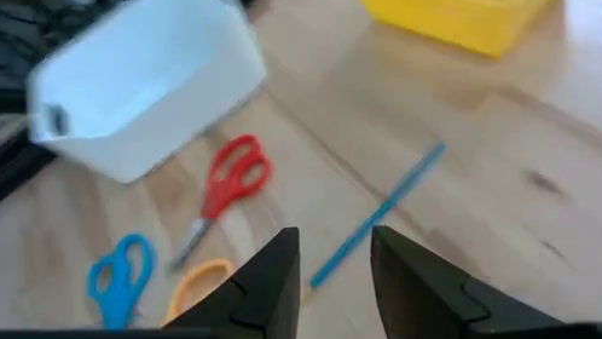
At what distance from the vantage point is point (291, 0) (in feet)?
1.417

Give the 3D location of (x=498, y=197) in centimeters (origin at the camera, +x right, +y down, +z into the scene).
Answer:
(11.7, 1.7, 23.0)

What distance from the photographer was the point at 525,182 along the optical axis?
0.229m

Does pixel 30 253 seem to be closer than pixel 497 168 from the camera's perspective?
No

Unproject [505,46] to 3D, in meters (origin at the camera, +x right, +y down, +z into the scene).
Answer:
(0.144, -0.086, 0.277)

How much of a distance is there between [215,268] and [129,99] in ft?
0.806

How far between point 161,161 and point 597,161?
1.084 feet

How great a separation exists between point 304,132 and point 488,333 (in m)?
0.270

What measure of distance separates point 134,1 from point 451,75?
0.304 meters

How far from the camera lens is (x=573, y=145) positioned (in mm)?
230

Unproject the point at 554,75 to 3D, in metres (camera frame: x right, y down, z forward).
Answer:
(0.168, -0.062, 0.260)

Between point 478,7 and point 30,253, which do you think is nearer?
point 478,7

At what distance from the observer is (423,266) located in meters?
0.081

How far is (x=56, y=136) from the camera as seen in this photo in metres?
0.336

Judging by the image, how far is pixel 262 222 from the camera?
0.287 metres

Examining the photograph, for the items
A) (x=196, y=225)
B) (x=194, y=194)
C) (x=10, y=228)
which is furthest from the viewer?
(x=10, y=228)

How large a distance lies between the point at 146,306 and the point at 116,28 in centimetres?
27.0

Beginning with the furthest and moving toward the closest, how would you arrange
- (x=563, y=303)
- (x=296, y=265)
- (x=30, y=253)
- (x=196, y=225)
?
(x=30, y=253) → (x=196, y=225) → (x=563, y=303) → (x=296, y=265)

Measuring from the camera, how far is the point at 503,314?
62 millimetres

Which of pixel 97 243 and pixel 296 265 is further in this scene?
pixel 97 243

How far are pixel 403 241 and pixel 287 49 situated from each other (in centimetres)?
32.3

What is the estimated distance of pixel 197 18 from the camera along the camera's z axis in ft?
1.373

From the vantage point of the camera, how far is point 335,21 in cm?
38.2
